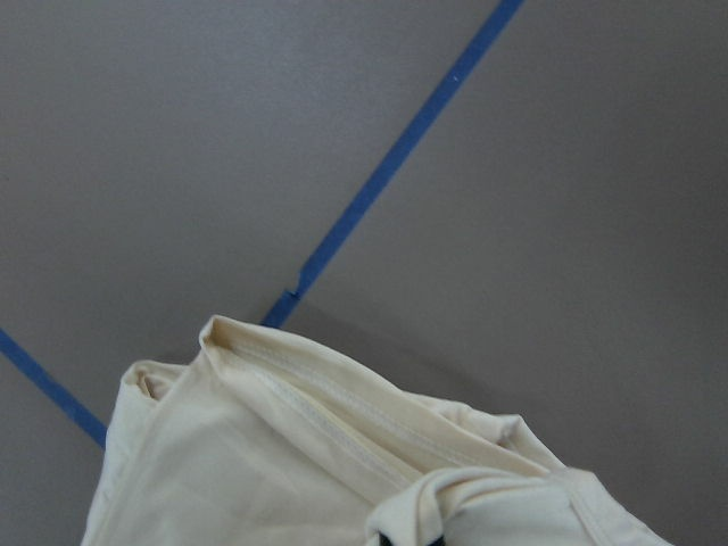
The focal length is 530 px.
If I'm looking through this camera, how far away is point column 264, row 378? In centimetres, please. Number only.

25.8

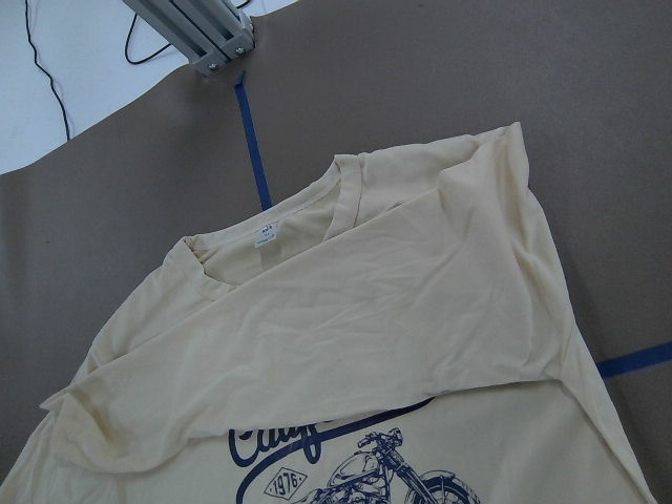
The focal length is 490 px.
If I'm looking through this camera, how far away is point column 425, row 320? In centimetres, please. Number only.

34.7

